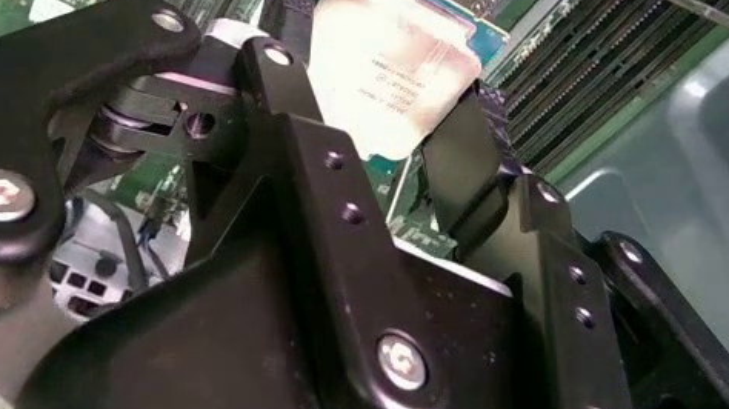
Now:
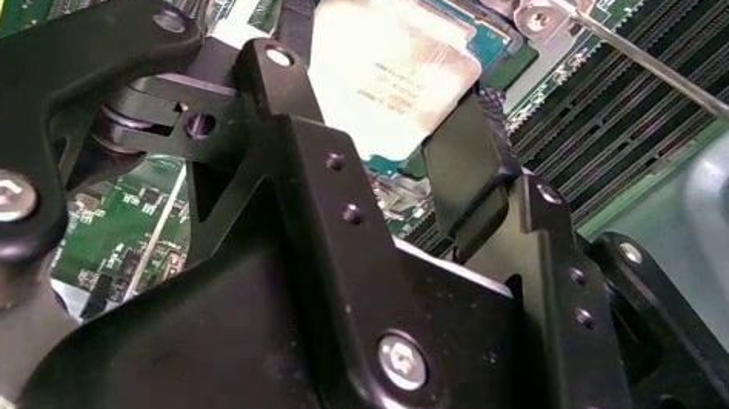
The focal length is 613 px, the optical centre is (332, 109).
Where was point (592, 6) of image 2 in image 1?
out of view
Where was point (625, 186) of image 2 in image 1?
[618, 109]
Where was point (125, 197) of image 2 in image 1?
hidden
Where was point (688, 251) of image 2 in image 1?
[670, 158]
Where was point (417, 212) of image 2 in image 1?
hidden
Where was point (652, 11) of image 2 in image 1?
out of view
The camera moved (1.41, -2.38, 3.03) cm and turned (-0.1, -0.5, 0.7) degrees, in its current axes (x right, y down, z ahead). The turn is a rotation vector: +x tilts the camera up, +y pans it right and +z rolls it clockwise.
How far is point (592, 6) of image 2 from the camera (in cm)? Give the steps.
Same point in image 1: out of view, so can't triangulate
Depth: about 14.3 cm
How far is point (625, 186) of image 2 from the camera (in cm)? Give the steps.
Same point in image 1: (618, 109)
Lens distortion: small
With the camera's turn undone = (618, 109) rotated by (0.1, 0.5, -0.7) degrees = (625, 104)
Parallax in y = 104 - 186 = -82 px
Pixels from centre = 104 - 109 = -5 px
Depth = (focal length * move down - pixels from centre * move ahead) / parallax = (613 * (-2.38) - (-5) * 3.03) / (-82) = (-1458.94 - (-15.15)) / (-82) = -1443.79 / (-82) = 17.6 cm
